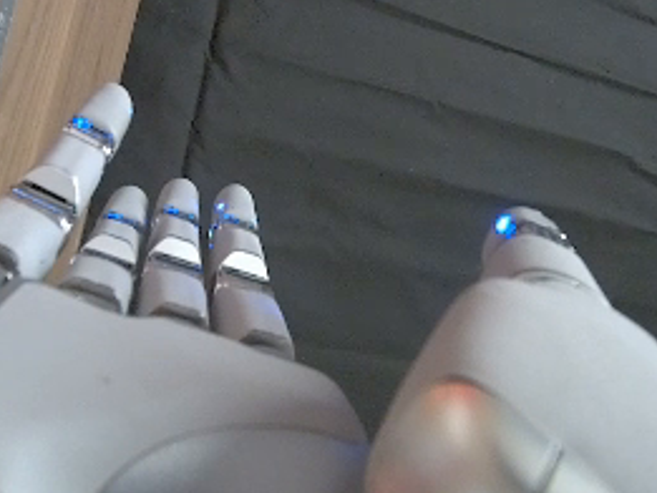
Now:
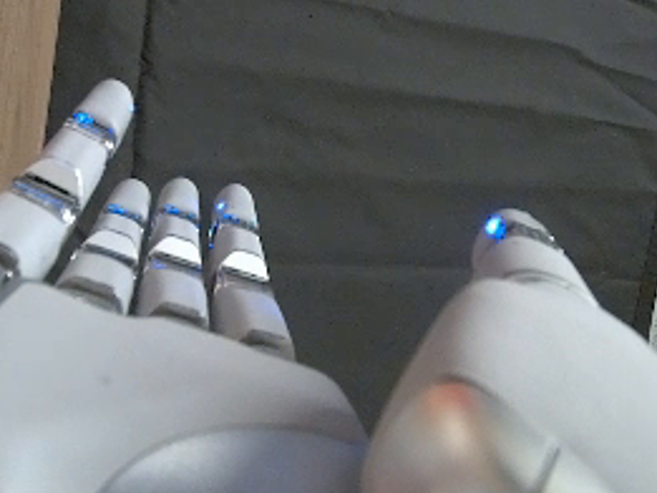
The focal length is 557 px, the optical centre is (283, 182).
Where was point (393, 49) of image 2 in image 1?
[441, 140]
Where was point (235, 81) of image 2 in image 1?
[280, 158]
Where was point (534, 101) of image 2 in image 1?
[584, 206]
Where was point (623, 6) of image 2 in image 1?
out of view
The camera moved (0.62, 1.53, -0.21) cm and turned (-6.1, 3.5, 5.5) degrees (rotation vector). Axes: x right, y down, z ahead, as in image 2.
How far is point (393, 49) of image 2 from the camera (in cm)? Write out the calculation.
In image 1: (441, 140)
Lens distortion: small, but non-square pixels can throw off triangulation
Estimated depth ≈ 68.4 cm
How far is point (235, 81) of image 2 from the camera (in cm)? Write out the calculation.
In image 1: (280, 158)
Lens distortion: small, but non-square pixels can throw off triangulation
Estimated depth ≈ 63.1 cm
